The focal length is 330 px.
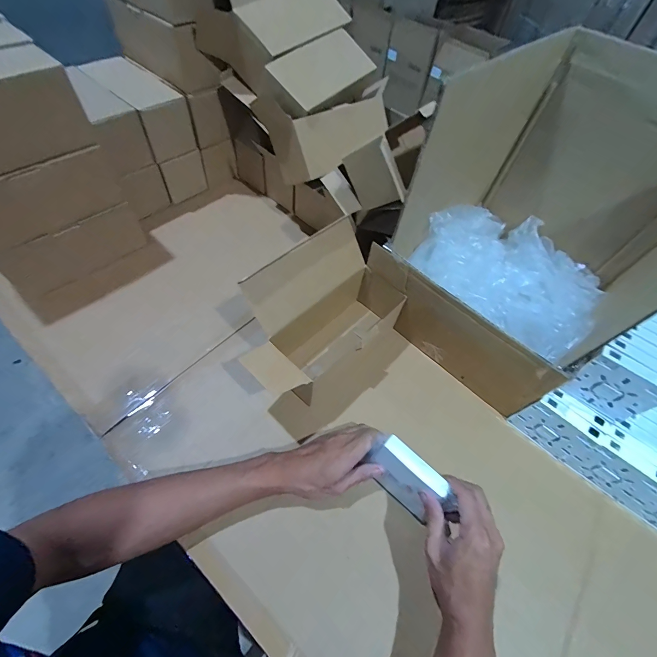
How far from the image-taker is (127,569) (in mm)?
434

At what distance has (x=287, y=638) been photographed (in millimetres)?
356

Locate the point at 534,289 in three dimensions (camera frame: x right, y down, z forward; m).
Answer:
(0.345, -0.065, 0.550)

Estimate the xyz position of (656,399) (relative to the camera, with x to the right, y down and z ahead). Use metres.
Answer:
(0.391, 0.084, 0.391)

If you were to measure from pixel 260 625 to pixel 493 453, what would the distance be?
14.83 inches

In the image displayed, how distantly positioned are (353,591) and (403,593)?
60 millimetres

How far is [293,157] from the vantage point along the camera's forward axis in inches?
23.69

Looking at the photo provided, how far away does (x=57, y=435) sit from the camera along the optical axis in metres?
1.083

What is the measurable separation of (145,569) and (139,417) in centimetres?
19.1

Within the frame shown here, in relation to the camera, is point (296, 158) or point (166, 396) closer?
point (166, 396)

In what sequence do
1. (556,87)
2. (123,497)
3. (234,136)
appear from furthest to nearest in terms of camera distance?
(234,136) > (556,87) > (123,497)

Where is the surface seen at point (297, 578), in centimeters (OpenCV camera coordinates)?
(-3.7, 29.9, 39.2)

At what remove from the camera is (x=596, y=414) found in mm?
452

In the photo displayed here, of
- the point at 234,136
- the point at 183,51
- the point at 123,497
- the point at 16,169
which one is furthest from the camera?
the point at 234,136

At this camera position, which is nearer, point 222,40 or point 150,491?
point 150,491

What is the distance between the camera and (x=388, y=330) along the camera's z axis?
0.594 metres

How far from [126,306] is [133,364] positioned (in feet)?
0.365

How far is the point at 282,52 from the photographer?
0.547m

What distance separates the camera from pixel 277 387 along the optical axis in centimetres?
51.3

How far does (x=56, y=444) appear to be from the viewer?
107.9 cm

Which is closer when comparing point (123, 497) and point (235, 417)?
point (123, 497)

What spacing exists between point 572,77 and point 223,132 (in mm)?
620

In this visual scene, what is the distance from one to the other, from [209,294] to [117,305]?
0.149 metres
